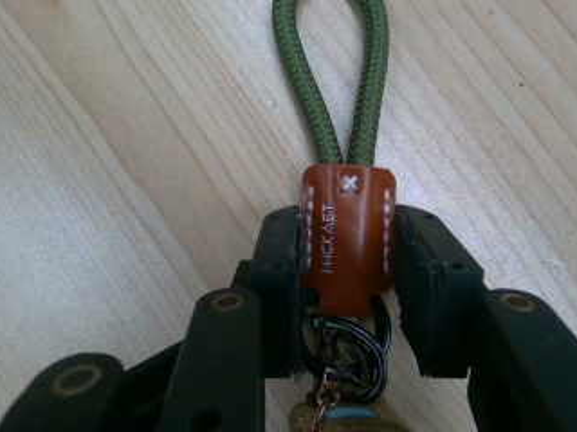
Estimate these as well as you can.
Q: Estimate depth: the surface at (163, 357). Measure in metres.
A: Around 0.070 metres.
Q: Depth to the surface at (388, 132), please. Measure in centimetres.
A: Approximately 11.3 centimetres.
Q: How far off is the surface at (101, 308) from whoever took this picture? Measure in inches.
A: I'd say 4.5 inches.
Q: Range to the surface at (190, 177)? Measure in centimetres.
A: Looks like 11.6 centimetres.
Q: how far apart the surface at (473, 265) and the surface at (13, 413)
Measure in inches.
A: Around 2.9 inches.
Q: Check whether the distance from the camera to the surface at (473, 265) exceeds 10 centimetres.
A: No
